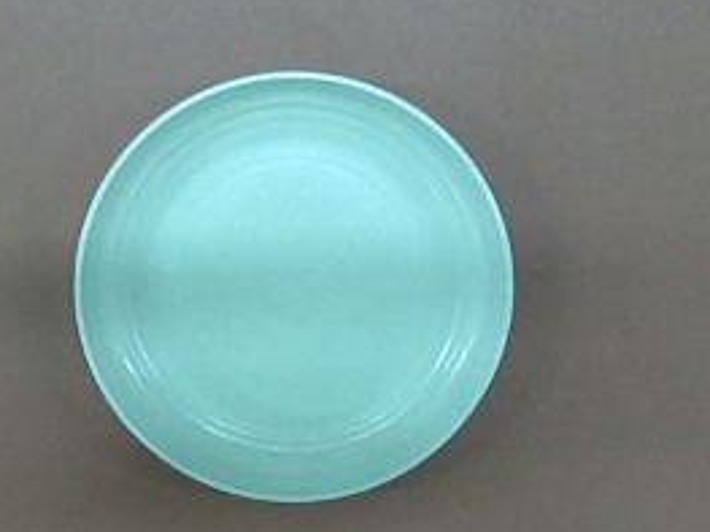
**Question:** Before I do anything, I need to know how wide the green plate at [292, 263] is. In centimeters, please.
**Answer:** Close to 19.5 centimeters.

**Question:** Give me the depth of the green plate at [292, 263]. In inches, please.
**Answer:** 19.2 inches, roughly.

